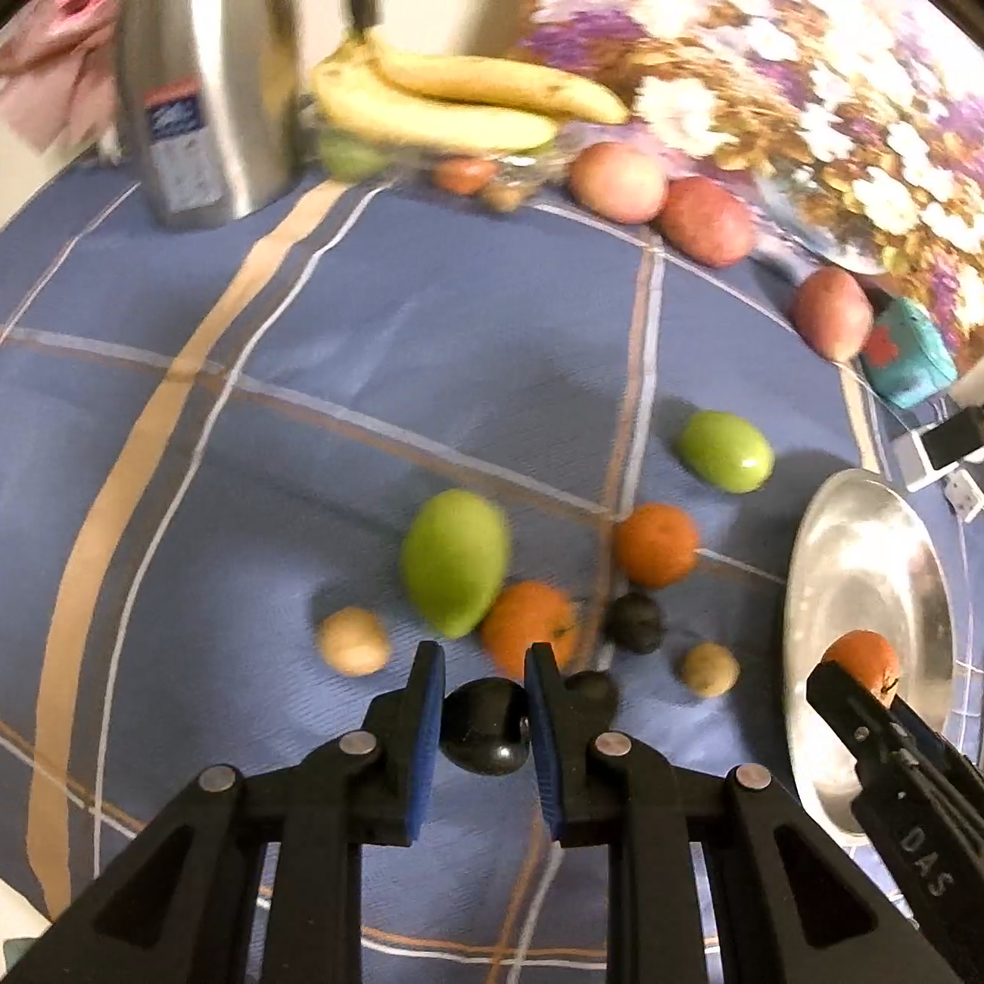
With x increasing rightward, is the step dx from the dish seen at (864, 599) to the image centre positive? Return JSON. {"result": "no"}
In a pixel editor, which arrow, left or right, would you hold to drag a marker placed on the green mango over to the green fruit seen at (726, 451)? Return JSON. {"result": "right"}
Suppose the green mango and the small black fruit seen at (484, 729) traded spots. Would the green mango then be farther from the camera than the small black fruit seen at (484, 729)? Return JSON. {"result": "no"}
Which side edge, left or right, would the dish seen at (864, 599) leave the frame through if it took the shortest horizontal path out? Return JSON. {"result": "right"}
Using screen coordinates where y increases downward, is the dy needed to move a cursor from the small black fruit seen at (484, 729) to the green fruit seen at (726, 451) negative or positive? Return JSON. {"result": "negative"}
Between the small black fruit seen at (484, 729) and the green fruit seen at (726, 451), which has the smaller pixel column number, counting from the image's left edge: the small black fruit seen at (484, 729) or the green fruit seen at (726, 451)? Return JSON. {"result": "the small black fruit"}
